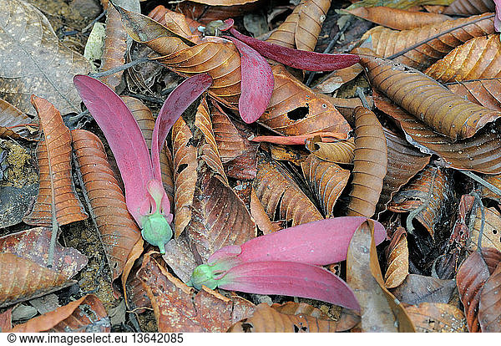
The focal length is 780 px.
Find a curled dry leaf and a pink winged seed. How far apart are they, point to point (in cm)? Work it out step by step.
Curled dry leaf: pixel (105, 200), depth: about 56.7 cm
Pink winged seed: pixel (304, 243), depth: about 54.1 cm
Difference across the image: about 14.5 cm
Depth difference = 56.7 - 54.1 = 2.6 cm
Distance = sqrt(difference across the image^2 + depth difference^2) = sqrt(14.5^2 + 2.6^2) = 14.7 cm
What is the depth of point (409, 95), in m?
0.621
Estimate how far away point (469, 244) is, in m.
0.572
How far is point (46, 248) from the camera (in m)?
0.550
